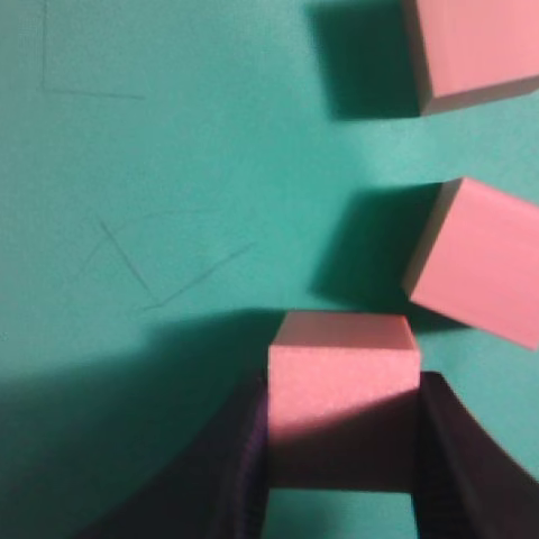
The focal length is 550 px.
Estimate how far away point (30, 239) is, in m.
0.155
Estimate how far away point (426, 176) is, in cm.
14.7
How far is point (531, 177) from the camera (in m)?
0.147
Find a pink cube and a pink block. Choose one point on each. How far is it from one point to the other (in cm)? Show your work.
Pink cube: at (480, 51), depth: about 11.6 cm
Pink block: at (494, 263), depth: about 12.2 cm
Difference in the image plane: about 4.5 cm
Depth difference = 12.2 - 11.6 = 0.6 cm
Distance = sqrt(difference in the image plane^2 + depth difference^2) = sqrt(4.5^2 + 0.6^2) = 4.5 cm
